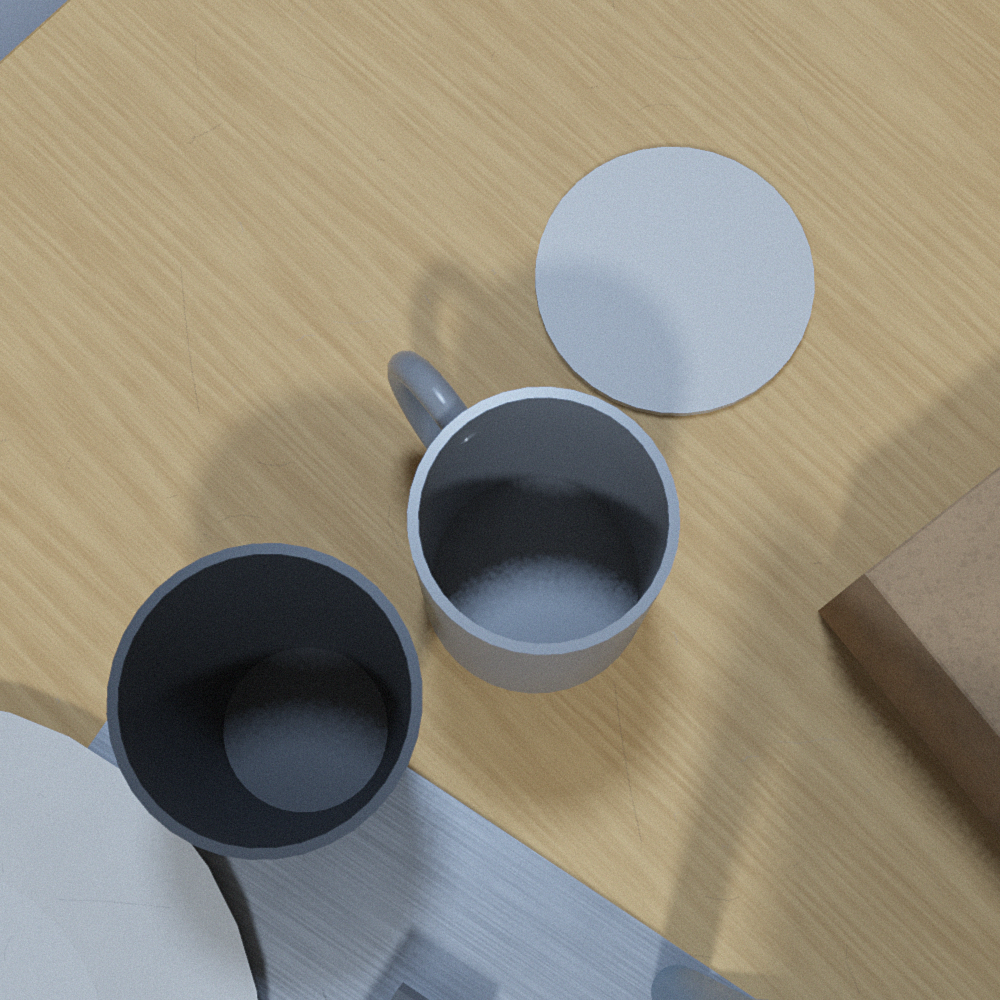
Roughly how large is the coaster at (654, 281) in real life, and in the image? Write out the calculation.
True span ~ 9.6 cm
Endpoints: (535, 281), (813, 281)
Apparent span = 813 - 535 = 278 px
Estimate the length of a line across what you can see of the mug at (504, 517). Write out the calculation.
True span ~ 7.5 cm
Endpoints: (408, 530), (676, 495)
Apparent span = sqrt((676 - 408)**2 + (530 - 495)**2) = 270 px
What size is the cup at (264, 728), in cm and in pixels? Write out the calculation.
True span ~ 8.5 cm
Endpoints: (264, 543), (264, 859)
Apparent span = 859 - 543 = 316 px
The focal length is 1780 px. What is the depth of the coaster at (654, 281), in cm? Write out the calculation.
Distance from the camera = focal length * true span / apparent span = 1780 * 9.6 / 278 = 61.5 cm
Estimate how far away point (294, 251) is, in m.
0.62
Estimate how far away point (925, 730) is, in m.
0.57
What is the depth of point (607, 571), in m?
0.59
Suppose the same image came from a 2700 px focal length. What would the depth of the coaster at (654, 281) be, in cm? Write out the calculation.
Distance from the camera = focal length * true span / apparent span = 2700 * 9.6 / 278 = 93.2 cm
